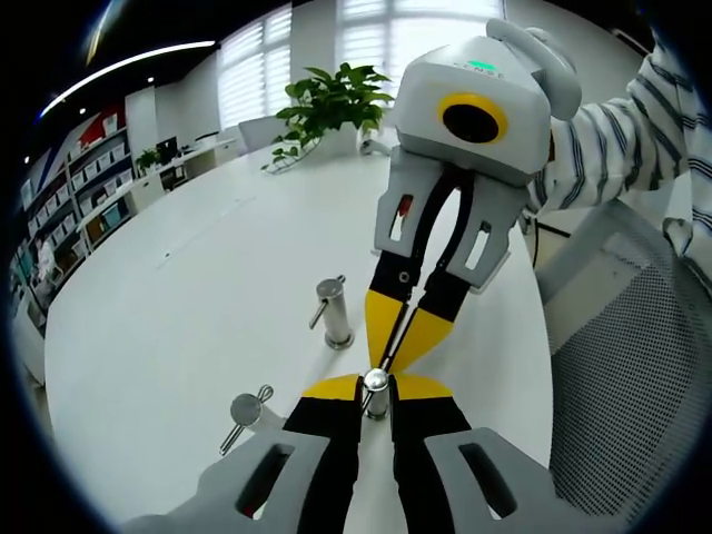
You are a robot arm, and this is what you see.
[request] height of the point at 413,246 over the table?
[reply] Approx. 11.1cm.
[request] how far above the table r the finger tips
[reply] Approx. 6.1cm.
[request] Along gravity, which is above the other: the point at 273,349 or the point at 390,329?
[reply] The point at 390,329.
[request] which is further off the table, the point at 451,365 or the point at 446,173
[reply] The point at 446,173.
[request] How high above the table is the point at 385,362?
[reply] Approx. 5.8cm.
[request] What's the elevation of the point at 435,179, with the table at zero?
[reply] Approx. 14.2cm.
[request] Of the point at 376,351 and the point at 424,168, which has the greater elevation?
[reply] The point at 424,168.
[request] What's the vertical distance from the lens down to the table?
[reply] Approx. 18.1cm.
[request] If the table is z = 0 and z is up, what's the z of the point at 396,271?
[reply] Approx. 10.0cm.
